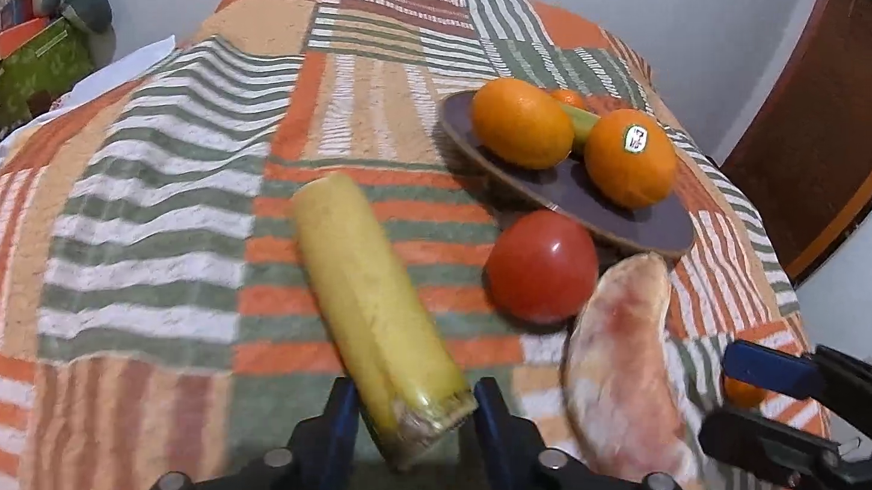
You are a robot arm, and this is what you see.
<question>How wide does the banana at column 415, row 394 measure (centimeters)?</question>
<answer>Probably around 3.1 centimeters.</answer>
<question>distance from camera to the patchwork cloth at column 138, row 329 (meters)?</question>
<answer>That's 0.118 meters.</answer>
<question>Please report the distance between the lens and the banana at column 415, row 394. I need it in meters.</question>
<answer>About 0.100 meters from the camera.</answer>
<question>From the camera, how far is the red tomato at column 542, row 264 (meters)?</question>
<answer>Looks like 0.135 meters.</answer>
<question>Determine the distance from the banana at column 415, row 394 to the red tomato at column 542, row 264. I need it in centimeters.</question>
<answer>It comes to 7.1 centimeters.</answer>
